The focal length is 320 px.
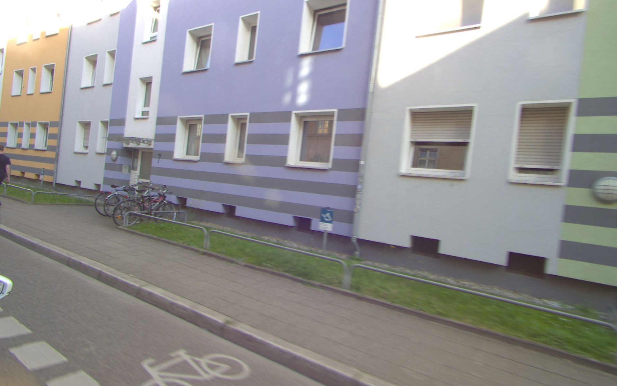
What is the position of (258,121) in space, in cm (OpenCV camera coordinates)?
(-138, -208, 858)

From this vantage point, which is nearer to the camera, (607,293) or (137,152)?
(607,293)

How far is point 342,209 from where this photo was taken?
7.26 m

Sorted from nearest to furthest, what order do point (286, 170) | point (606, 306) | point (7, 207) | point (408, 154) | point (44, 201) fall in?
1. point (606, 306)
2. point (408, 154)
3. point (286, 170)
4. point (7, 207)
5. point (44, 201)

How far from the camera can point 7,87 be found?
17.9 metres

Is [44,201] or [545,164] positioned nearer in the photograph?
[545,164]

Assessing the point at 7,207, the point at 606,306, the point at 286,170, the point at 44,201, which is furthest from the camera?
the point at 44,201

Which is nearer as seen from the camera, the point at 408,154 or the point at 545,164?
the point at 545,164

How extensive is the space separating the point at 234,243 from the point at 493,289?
5087mm

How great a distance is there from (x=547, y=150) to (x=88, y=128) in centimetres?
1665

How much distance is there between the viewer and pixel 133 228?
7608 millimetres

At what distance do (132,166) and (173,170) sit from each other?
3352 mm

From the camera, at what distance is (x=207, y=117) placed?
9702 mm

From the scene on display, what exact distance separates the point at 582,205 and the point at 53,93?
20353 millimetres

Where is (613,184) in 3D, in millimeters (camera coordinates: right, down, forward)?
(4621, -258, 4825)

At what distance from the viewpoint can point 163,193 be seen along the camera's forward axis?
35.0 feet

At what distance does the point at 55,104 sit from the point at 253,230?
44.6 ft

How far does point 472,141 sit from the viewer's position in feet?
19.5

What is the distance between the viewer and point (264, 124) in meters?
8.53

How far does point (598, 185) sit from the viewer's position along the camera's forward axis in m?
4.94

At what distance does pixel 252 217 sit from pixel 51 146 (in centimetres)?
1310

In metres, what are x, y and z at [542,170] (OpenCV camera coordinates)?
(4.14, -0.53, 5.65)

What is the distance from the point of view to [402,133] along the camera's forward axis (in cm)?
660
